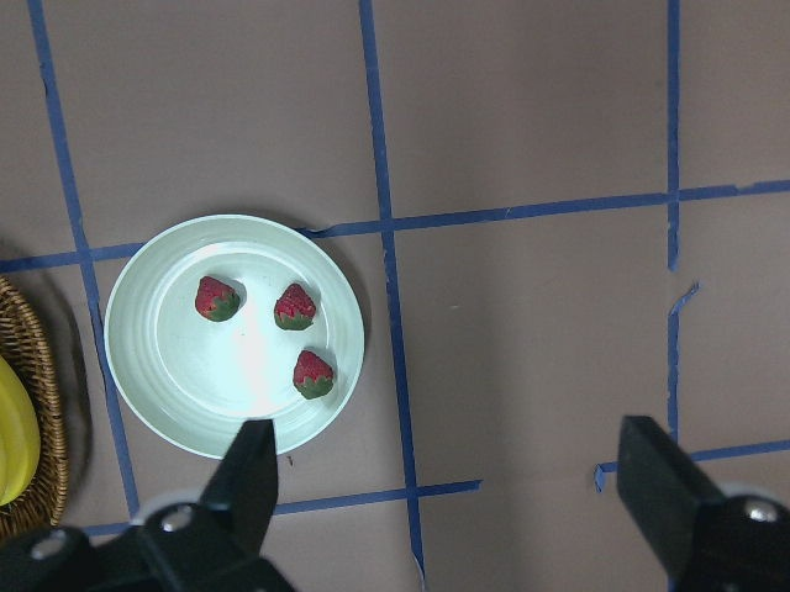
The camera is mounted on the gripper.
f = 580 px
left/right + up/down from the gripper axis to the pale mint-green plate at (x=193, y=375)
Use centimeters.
Shift 19.1 centimeters to the left and 9.1 centimeters down.
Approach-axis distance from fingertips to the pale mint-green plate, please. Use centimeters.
About 29.5 centimeters.
